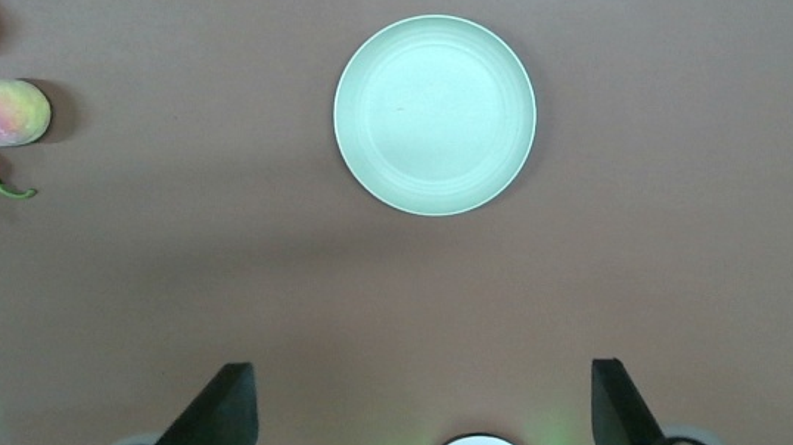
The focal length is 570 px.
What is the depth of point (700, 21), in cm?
63.9
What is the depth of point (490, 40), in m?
0.630
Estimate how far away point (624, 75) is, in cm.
65.1
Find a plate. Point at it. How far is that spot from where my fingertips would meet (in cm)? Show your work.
Where the fingertips would meet: pixel (424, 370), depth ≈ 16.4 cm
Plate: pixel (434, 102), depth ≈ 65.2 cm
Ahead = object depth - fingertip depth = 65.2 - 16.4 = 48.8 cm
Right of the fingertips ≈ -2.1 cm
Down from the fingertips ≈ -12.9 cm
Distance = sqrt(ahead^2 + right^2 + down^2) = sqrt(48.8^2 + (-2.1)^2 + (-12.9)^2) = 50.5 cm
